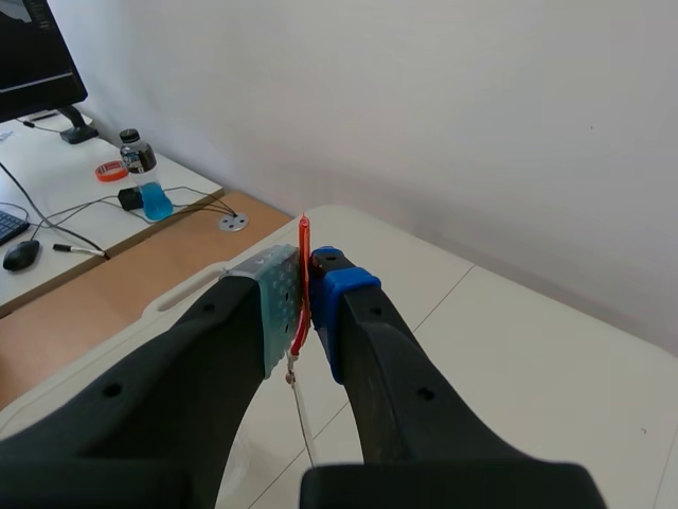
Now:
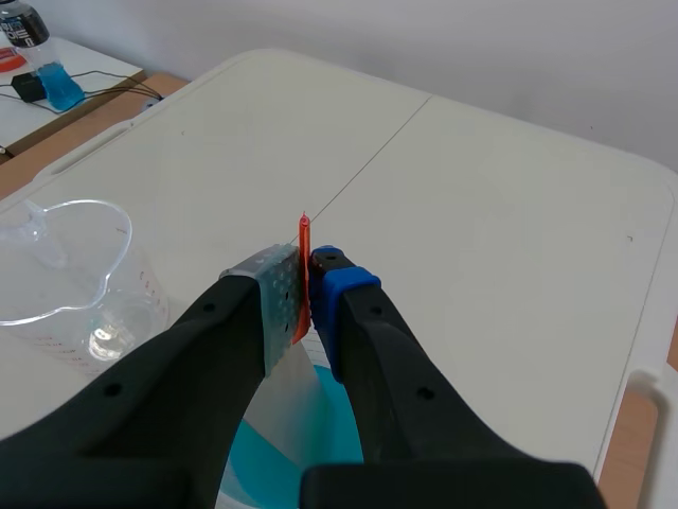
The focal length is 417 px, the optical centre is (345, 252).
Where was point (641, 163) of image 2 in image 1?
[657, 353]
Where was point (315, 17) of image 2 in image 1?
[376, 174]
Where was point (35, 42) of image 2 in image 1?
[145, 170]
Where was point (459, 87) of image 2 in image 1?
[497, 245]
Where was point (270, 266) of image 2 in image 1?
on the gripper
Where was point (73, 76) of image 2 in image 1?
[166, 191]
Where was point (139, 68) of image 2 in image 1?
[219, 186]
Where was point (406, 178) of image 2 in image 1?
[448, 347]
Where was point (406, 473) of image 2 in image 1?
on the gripper
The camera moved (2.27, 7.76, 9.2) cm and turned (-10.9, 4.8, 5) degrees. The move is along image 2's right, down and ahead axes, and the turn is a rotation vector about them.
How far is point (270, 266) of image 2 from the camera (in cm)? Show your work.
Same point in image 1: it moves with the camera, so can't triangulate
Depth by eye ≈ 10.9 cm
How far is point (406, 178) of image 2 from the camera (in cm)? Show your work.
Same point in image 1: (448, 347)
Lens distortion: small
Without the rotation = (448, 347) rotated by (10.9, -4.8, -5) degrees = (414, 258)
Disparity in y = 258 − 178 = 80 px
Pixels from centre = 258 − 252 = 6 px
Depth = (focal length × move down − pixels from centre × move ahead) / disparity = (417 × 7.76 − 6 × 9.2) / 80 = (3235.92 − 55.2) / 80 = 3180.72 / 80 = 39.8 cm
